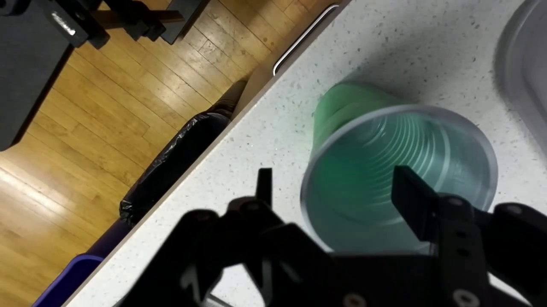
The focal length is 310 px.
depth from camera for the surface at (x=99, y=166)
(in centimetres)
roughly 130.1 cm
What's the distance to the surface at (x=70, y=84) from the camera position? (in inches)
roughly 45.4 in
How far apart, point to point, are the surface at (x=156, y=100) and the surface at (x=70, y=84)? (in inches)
roughly 12.4 in
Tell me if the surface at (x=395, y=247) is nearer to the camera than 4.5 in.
no
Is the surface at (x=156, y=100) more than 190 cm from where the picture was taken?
no
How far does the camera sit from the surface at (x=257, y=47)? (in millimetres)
roughly 1081 mm
